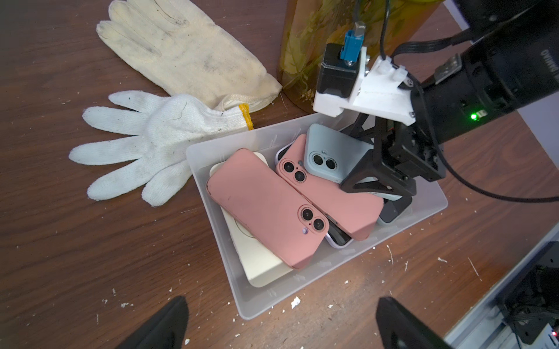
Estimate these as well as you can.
Measured against the claw, the storage box located at (265, 140) lies left.
The distance from the fingertips to the phone located at (282, 220) is 0.14 m.
Measured in the wrist cam image, the storage box located at (265, 140)'s vertical distance from the end effector's aim line is 0.02 m up.
